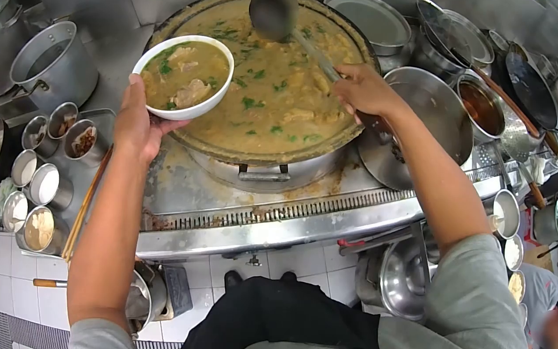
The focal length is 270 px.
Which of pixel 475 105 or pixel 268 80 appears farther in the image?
pixel 475 105

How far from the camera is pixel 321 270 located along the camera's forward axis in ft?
4.287

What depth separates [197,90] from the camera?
1.238ft

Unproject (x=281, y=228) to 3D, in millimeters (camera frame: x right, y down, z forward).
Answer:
(6, 127, 627)

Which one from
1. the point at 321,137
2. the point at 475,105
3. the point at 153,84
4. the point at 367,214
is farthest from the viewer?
the point at 475,105

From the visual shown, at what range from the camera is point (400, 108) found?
349mm

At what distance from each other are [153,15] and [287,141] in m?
0.798

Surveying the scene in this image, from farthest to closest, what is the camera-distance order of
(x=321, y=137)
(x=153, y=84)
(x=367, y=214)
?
1. (x=367, y=214)
2. (x=321, y=137)
3. (x=153, y=84)

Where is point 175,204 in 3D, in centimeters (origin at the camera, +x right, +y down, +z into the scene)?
(-27.3, 8.2, 67.7)

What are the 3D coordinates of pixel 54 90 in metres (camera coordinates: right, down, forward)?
(-0.652, -0.241, 0.560)

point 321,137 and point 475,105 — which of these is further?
point 475,105

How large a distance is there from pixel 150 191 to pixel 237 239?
0.286 metres

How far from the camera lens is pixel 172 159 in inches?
28.33

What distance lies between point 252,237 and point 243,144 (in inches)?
9.07

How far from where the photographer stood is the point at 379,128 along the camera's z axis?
37.7cm

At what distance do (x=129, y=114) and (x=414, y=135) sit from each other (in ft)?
1.340

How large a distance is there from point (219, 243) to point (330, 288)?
0.895m

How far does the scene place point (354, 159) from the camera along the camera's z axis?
0.772 m

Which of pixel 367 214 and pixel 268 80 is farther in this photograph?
pixel 367 214

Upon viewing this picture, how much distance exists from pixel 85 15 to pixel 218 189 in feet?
2.916

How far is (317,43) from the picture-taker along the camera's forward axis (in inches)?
23.98

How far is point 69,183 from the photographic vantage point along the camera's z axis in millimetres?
570

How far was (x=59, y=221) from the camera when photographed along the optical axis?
519mm
